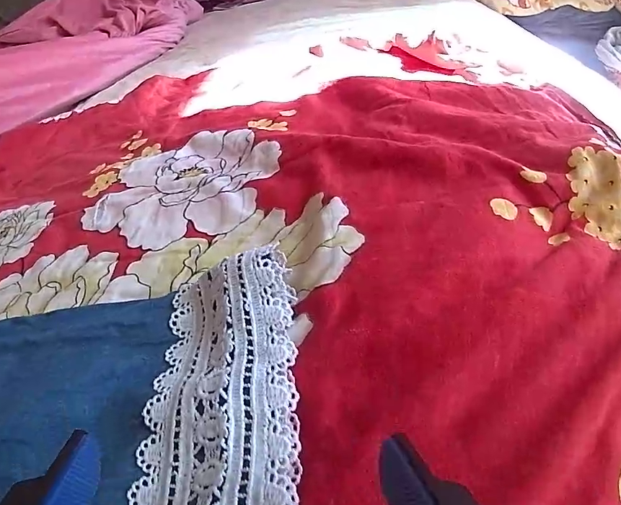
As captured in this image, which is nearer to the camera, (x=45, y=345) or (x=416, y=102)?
(x=45, y=345)

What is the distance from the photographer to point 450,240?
0.224 m

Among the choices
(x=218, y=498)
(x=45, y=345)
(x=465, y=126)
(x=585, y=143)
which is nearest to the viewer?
(x=218, y=498)

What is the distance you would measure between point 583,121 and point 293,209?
0.893 feet

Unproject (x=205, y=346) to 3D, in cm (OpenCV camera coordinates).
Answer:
(-4.6, 4.2, 19.0)

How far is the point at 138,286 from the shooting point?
26.7 centimetres

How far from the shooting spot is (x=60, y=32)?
93.1 cm

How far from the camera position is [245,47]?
787mm

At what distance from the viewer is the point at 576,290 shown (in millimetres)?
185

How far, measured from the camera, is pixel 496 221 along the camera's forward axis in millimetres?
230

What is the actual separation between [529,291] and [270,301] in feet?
0.395

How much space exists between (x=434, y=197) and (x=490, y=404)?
0.136m

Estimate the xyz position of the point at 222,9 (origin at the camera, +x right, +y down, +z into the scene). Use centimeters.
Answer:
(-29.4, -95.5, 150.9)

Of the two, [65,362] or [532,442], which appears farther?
[65,362]

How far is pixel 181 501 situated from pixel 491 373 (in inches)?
5.14

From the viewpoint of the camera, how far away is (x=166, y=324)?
21.4 centimetres

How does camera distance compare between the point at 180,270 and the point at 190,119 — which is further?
the point at 190,119

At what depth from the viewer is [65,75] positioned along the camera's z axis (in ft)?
2.531

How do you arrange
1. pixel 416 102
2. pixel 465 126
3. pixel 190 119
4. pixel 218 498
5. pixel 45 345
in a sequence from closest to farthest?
pixel 218 498 → pixel 45 345 → pixel 465 126 → pixel 416 102 → pixel 190 119

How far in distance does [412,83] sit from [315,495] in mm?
384

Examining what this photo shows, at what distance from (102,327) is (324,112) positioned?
0.285 m

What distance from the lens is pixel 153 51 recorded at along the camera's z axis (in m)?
1.000

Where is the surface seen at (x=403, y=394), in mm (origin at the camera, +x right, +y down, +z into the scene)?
(38, 54, 165)
